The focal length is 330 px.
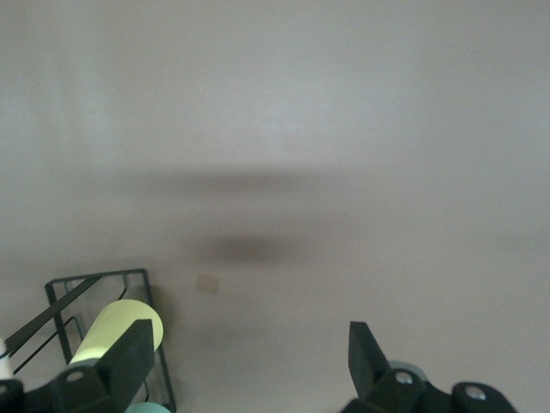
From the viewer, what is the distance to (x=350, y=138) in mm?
414

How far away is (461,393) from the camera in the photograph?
0.317 ft

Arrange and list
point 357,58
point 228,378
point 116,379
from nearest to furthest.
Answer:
point 116,379 < point 357,58 < point 228,378

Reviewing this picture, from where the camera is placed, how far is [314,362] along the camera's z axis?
470 millimetres

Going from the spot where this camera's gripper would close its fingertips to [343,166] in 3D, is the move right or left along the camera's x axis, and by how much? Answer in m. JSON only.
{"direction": "right", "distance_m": 0.094}

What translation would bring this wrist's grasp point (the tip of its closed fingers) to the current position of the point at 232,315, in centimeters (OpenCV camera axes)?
(-5.0, 8.7, 29.0)

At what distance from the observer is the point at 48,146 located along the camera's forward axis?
40.6 centimetres

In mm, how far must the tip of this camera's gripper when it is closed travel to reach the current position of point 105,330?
239

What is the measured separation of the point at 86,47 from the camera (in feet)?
1.268

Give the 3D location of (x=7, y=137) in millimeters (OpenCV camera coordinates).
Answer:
(-330, -86, 403)

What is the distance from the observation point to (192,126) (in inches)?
15.99

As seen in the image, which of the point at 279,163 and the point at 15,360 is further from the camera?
the point at 15,360

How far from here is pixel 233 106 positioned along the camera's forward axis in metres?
0.403

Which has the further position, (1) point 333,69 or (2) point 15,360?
(2) point 15,360

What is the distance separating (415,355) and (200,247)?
0.340m

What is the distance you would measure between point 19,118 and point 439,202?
0.535m

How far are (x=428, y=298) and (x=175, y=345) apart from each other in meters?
0.356

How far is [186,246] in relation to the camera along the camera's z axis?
434 mm

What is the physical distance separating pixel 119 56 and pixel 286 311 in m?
0.382

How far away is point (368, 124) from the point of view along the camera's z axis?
41.1 cm

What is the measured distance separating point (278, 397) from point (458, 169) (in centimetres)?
40.0

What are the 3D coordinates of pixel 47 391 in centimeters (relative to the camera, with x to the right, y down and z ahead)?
(-7.3, 5.9, 10.5)

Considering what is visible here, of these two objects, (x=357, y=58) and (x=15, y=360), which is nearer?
(x=357, y=58)

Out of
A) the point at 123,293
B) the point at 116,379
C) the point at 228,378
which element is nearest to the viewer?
the point at 116,379

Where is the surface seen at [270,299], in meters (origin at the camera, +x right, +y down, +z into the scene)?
(-0.009, 0.125, 0.451)

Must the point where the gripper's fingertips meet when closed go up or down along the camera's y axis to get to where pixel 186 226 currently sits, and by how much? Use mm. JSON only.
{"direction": "up", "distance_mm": 35}

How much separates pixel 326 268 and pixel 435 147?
0.679 ft
